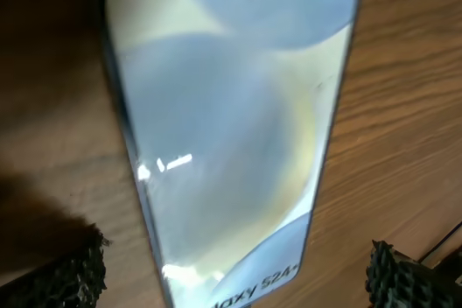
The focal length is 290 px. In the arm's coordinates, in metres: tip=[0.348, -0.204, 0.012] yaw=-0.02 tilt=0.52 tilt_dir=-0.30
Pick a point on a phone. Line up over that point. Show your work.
Phone: pixel (230, 150)
Going straight down, the gripper lands at: (210, 219)
Error right in the picture ≈ 0.008 m
Error up in the picture ≈ 0.028 m
Picture right, in the arm's axes = (cos(yaw), sin(yaw)) = (cos(-0.02), sin(-0.02)) = (1.000, -0.020)
Picture up, in the arm's axes = (-sin(yaw), cos(yaw)) = (0.020, 1.000)
Move = error right × picture right + error up × picture up = 0.008 × (1.000, -0.020) + 0.028 × (0.020, 1.000) = (0.009, 0.028) m
New position = tip + move = (0.348, -0.204) + (0.009, 0.028) = (0.357, -0.176) m
Distance to move = √(0.009² + 0.028²) = 0.029 m
Lined up already (within 0.02 m)? 0.029 ≥ 0.02, so no
